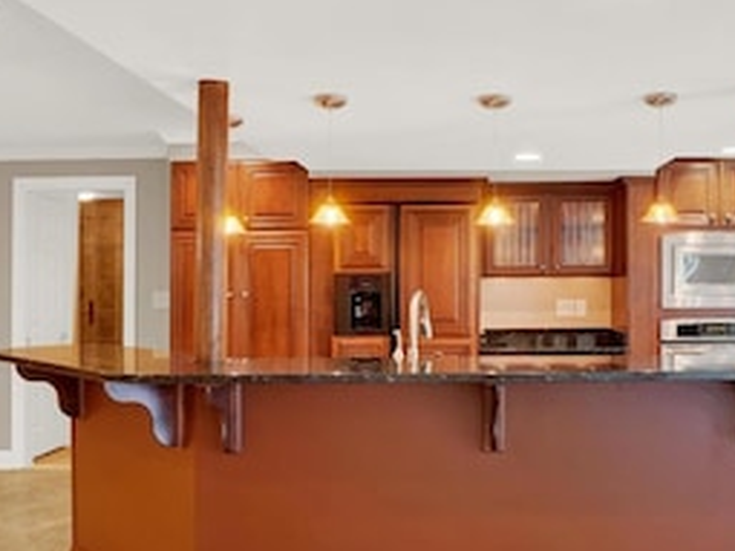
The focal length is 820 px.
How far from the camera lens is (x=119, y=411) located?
3636 millimetres

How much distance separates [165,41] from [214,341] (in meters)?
1.14

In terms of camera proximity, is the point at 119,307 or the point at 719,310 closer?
the point at 719,310

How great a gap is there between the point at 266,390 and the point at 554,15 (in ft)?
5.45

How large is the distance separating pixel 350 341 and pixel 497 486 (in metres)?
3.05

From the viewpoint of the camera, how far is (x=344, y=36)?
293 centimetres

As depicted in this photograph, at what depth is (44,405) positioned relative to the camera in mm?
6764

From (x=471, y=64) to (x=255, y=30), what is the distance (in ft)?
2.80

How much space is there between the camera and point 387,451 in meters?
3.03

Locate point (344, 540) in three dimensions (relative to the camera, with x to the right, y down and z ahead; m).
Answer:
(-0.06, 0.97, 3.05)

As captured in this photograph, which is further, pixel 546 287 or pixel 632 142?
pixel 546 287

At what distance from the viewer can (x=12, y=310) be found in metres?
6.40

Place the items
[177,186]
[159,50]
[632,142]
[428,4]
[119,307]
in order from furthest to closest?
[119,307], [177,186], [632,142], [159,50], [428,4]

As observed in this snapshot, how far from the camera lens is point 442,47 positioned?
119 inches

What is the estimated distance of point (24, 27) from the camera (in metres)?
3.44

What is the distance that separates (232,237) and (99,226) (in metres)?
2.76

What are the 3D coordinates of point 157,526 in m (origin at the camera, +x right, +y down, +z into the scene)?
(-0.79, 0.99, 3.39)

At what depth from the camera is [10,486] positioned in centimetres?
591

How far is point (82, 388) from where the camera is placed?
12.7 feet

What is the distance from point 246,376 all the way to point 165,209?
358 centimetres

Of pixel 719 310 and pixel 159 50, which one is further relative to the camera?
pixel 719 310

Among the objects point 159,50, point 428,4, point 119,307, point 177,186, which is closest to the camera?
point 428,4

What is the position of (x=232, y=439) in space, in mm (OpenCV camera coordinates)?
(-461, 591, 3064)
